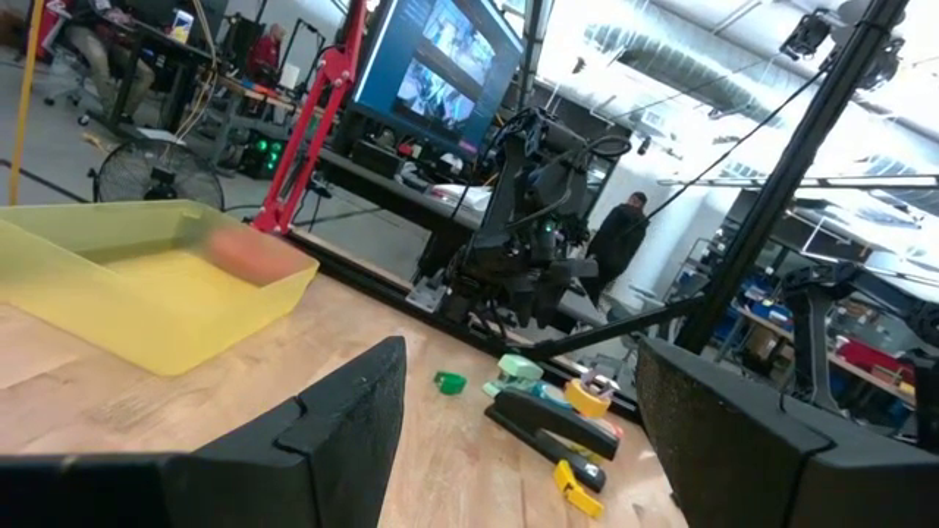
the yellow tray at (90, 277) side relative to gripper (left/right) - left
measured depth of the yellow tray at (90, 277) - 0.359 m
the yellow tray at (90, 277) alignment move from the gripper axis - left by 0.304 m, then down by 0.074 m
